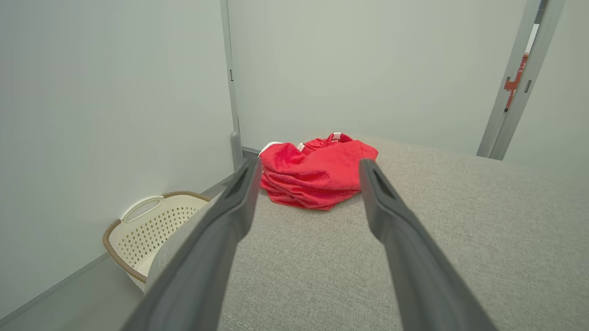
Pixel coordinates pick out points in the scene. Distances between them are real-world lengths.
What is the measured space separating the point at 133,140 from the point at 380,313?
0.658 meters

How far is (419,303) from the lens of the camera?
0.059 meters

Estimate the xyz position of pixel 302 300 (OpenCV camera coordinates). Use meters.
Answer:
(0.008, 0.137, 0.253)

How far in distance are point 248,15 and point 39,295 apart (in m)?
1.029

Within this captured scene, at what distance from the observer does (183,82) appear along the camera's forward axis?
2.259ft

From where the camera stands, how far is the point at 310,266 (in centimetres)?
28.0

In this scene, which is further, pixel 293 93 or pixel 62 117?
pixel 293 93

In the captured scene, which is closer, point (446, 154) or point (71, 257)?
point (446, 154)

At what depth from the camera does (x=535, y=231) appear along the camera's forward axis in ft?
0.972

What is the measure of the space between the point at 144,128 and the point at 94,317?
0.496 meters

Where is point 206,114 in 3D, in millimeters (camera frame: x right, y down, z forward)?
(-286, -168, 797)

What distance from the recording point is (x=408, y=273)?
0.065m

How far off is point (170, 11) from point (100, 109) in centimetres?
29.6

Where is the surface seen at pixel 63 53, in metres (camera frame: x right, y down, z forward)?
(-0.448, -0.216, 0.452)

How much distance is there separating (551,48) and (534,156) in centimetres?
31.2

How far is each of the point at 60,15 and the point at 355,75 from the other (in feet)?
2.523

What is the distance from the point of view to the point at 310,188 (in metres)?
0.337

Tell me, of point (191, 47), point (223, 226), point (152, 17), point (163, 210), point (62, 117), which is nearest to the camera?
point (223, 226)

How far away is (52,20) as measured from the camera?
421 millimetres

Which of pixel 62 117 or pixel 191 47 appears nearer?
pixel 62 117

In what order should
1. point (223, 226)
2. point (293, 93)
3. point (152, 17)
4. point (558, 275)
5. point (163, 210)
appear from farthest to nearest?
point (293, 93) > point (163, 210) > point (152, 17) > point (558, 275) > point (223, 226)

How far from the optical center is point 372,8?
720mm

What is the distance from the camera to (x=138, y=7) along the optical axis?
53.4cm
